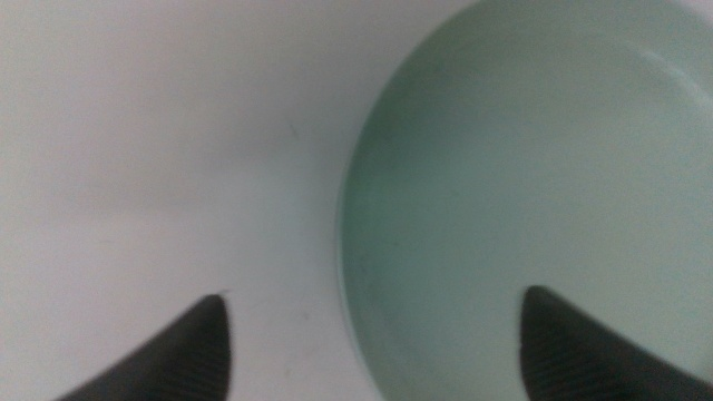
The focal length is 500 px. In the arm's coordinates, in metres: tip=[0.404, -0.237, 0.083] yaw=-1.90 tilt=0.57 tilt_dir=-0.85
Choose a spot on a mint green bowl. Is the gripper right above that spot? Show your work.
Mint green bowl: at (530, 176)
Where the gripper would land: (316, 310)
Error right in the picture ~ 0.085 m
Error up in the picture ~ 0.048 m
Picture right, in the arm's axes = (cos(yaw), sin(yaw)) = (cos(-1.90), sin(-1.90)) = (-0.323, -0.946)
Picture up, in the arm's axes = (-sin(yaw), cos(yaw)) = (0.946, -0.323)
Move = error right * picture right + error up * picture up = 0.085 * (-0.323, -0.946) + 0.048 * (0.946, -0.323) = (0.018, -0.096) m
New position = tip + move = (0.404, -0.237) + (0.018, -0.096) = (0.422, -0.333) m
Distance to move = sqrt(0.018**2 + (-0.096)**2) = 0.098 m
Lined up (within 0.02 m)? 0.098 >= 0.02, so no
